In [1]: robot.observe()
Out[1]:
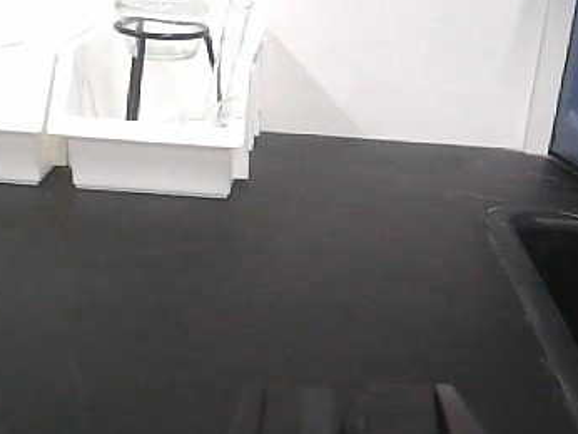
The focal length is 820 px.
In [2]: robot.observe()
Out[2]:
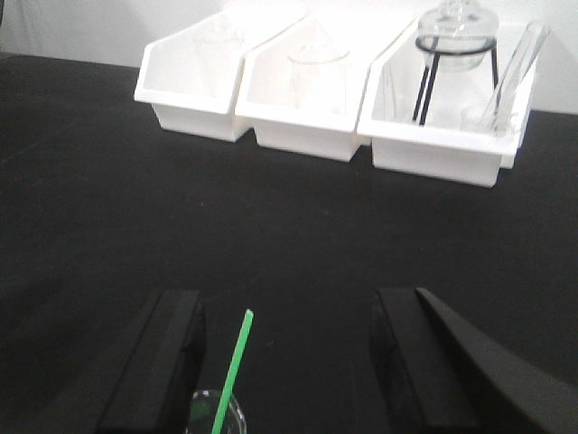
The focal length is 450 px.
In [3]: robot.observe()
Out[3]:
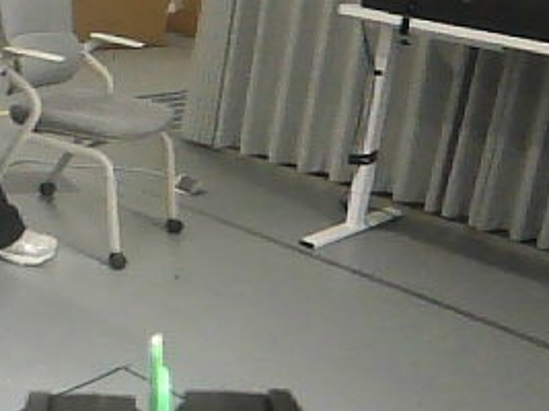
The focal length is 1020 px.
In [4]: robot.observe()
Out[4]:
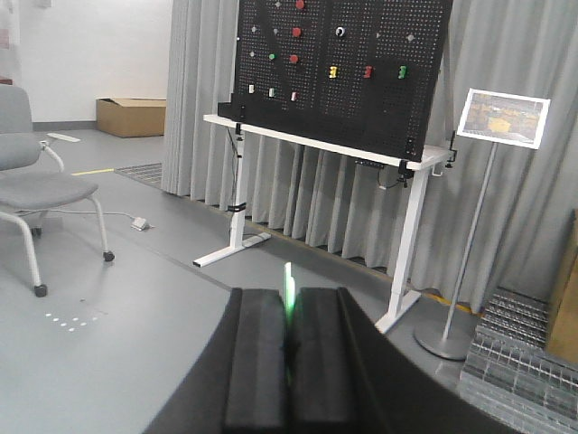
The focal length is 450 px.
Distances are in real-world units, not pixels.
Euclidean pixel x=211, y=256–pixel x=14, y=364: 44.7 in
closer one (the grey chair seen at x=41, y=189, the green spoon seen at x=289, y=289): The green spoon
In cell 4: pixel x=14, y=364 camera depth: 63.6 in
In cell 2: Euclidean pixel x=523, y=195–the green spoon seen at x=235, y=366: 13.9 in
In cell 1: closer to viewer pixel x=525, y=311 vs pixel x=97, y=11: Pixel x=525, y=311
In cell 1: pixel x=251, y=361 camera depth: 18.8 in
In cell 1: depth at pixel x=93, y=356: 18.7 in
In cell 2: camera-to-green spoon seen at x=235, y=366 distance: 9.4 in
